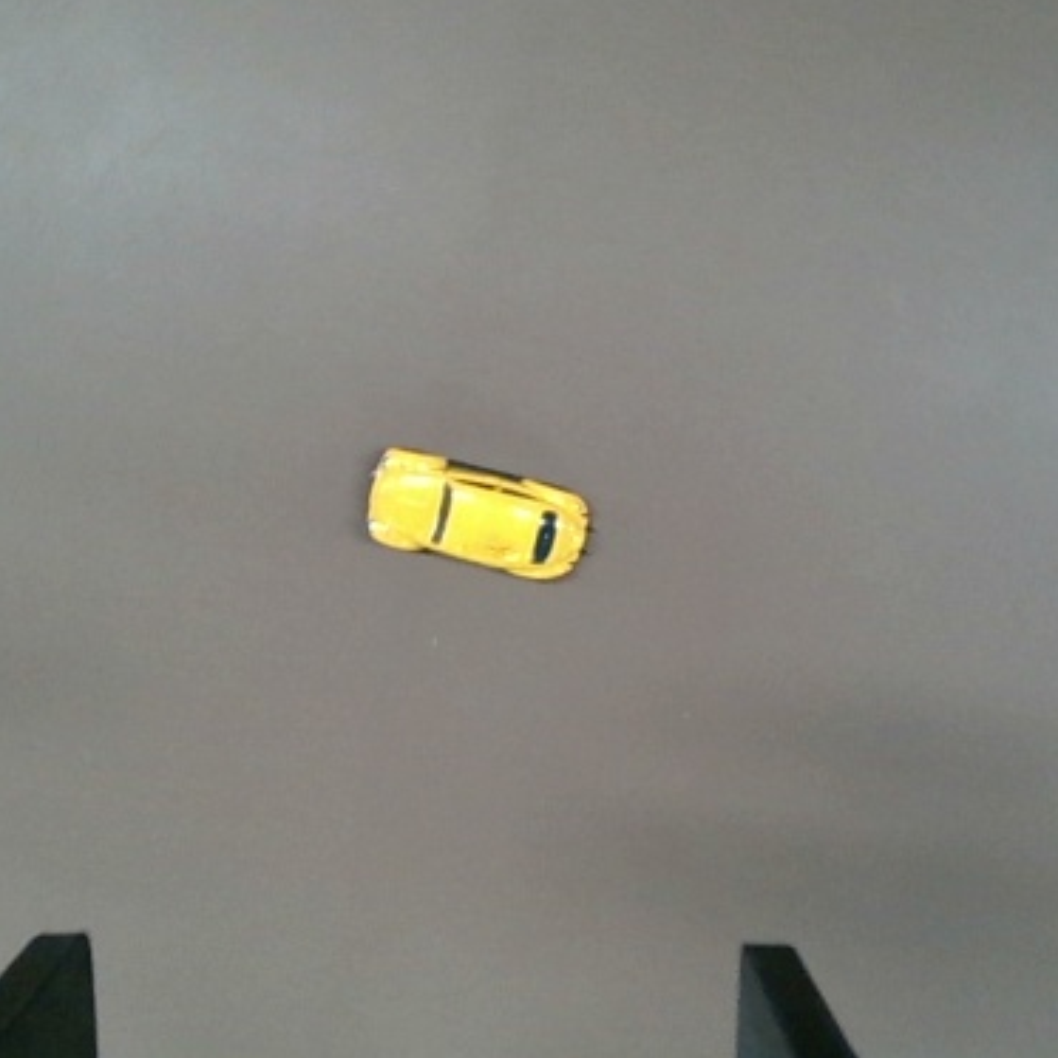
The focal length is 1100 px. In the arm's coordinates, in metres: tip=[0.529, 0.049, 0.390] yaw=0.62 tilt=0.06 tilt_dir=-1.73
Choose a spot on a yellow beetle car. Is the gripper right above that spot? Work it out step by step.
Yellow beetle car: at (520, 526)
Where the gripper would land: (499, 568)
Gap right in the image: about 0.010 m
Gap up in the image: about 0.022 m
Image right, in the arm's axes = (cos(yaw), sin(yaw)) = (cos(0.62), sin(0.62)) = (0.814, 0.581)
Image up, in the arm's axes = (-sin(yaw), cos(yaw)) = (-0.581, 0.814)
Move = gap right * image right + gap up * image up = 0.010 * (0.814, 0.581) + 0.022 * (-0.581, 0.814) = (-0.005, 0.024) m
Target = tip + move = (0.529, 0.049) + (-0.005, 0.024) = (0.524, 0.073) m
Distance to move = sqrt((-0.005)^2 + 0.024^2) = 0.025 m
Lined up (within 0.02 m)? 0.025 >= 0.02, so no
